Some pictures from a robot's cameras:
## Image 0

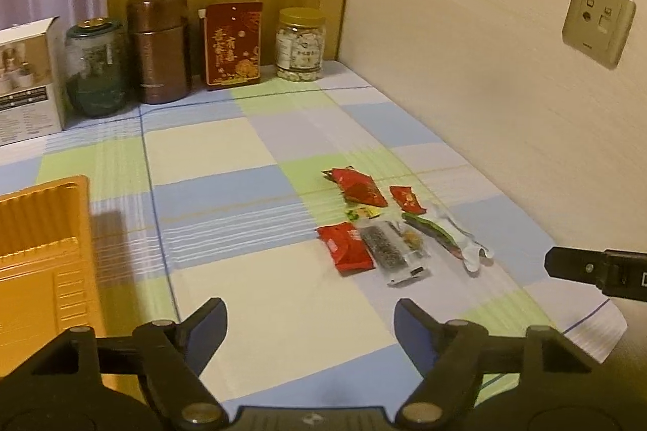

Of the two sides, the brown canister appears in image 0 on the left.
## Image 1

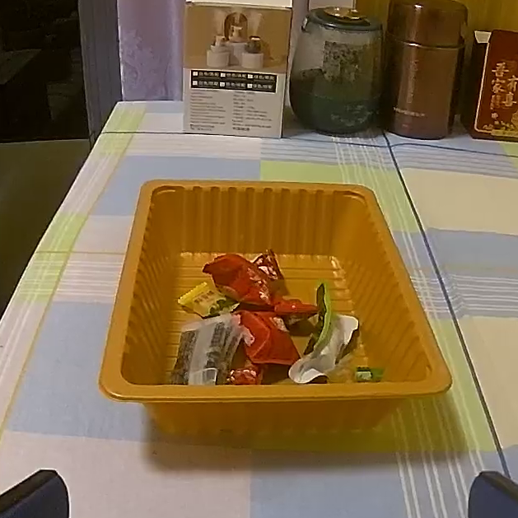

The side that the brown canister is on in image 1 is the right.
